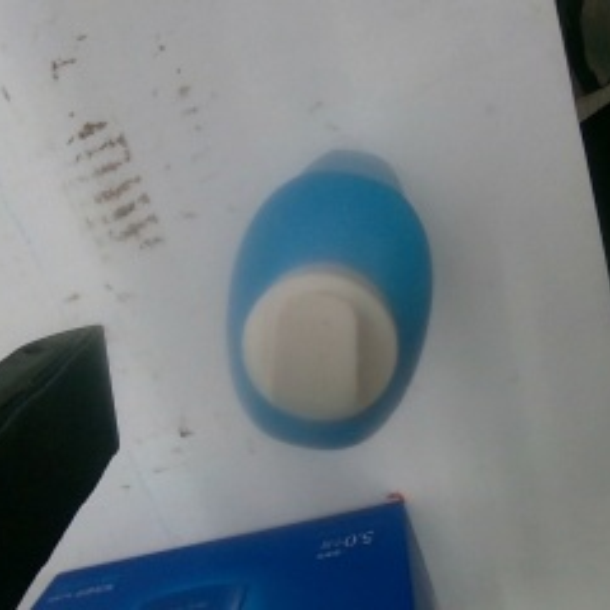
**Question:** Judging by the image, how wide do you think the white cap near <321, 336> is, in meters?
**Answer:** I'd estimate 0.031 meters.

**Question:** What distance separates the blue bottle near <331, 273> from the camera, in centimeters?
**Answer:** Its depth is about 11.3 centimeters.

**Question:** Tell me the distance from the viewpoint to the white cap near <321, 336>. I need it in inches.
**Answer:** It's roughly 4.1 inches from the lens.

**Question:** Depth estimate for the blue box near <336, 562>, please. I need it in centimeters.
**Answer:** That's 30.3 centimeters.

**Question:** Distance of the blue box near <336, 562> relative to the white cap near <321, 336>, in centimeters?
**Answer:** Around 24.1 centimeters.

